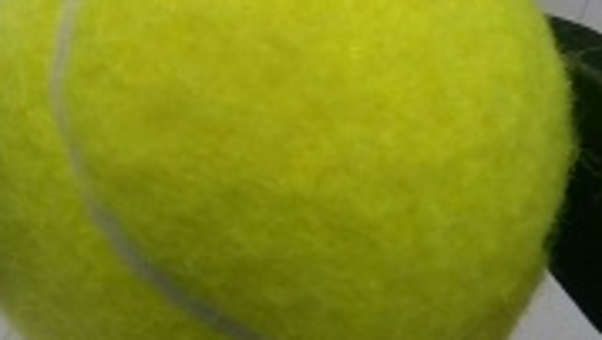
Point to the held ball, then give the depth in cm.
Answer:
(264,136), 5.0 cm

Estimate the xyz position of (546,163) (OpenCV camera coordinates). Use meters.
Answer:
(0.019, -0.001, 0.062)

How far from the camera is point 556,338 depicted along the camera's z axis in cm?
20.1

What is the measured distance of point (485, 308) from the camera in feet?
0.20

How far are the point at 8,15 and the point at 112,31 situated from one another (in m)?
0.01

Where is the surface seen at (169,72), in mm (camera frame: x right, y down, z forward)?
(-9, -7, 50)

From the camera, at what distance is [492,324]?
2.52 inches

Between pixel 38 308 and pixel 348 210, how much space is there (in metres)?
0.03

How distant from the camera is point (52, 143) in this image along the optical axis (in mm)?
54

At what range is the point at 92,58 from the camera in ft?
0.17

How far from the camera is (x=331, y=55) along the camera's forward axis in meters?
0.05

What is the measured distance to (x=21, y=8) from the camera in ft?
0.19

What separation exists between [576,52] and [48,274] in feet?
0.23

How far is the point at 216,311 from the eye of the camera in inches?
2.19
